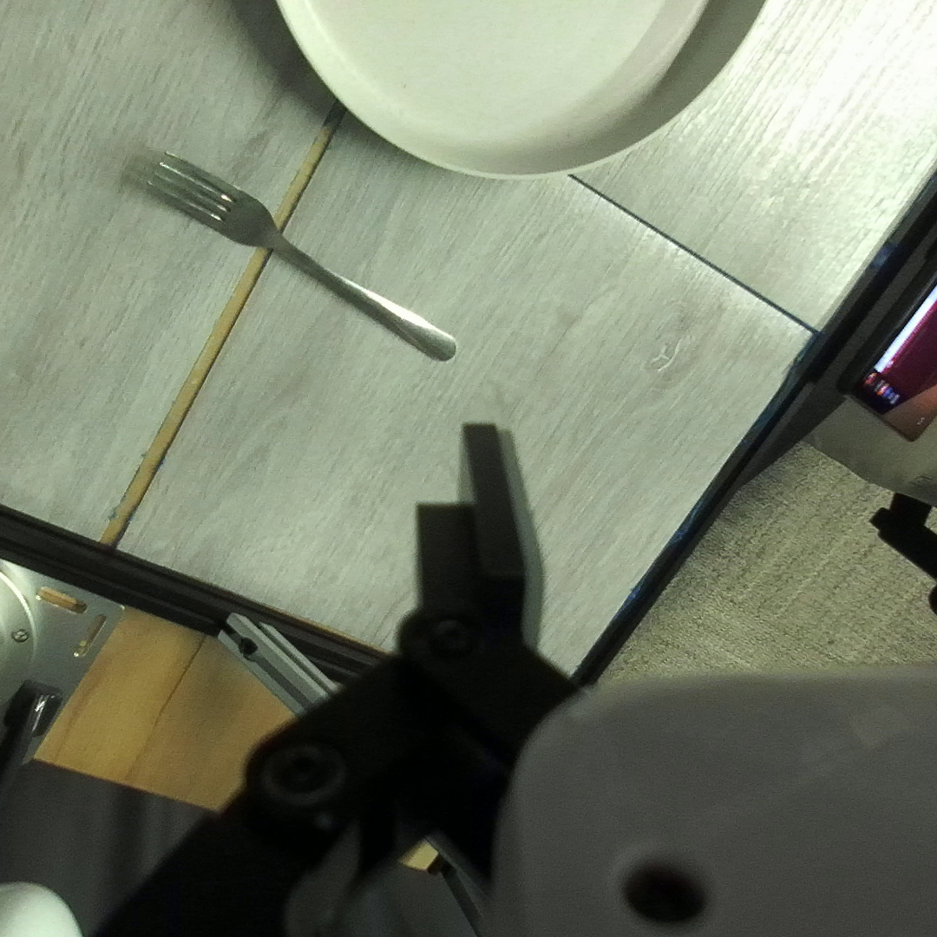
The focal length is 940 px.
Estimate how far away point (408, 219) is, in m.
0.479
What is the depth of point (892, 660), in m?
1.714
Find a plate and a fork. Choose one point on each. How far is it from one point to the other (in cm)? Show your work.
Plate: pixel (515, 89), depth ≈ 45.9 cm
Fork: pixel (214, 203), depth ≈ 45.6 cm
Gap in the image plane ≈ 15.8 cm
Depth gap = 45.9 − 45.6 = 0.3 cm
Distance = √(gap in the image plane² + depth gap²) = √(15.8² + 0.3²) = 15.8 cm
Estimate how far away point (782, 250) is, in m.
0.525
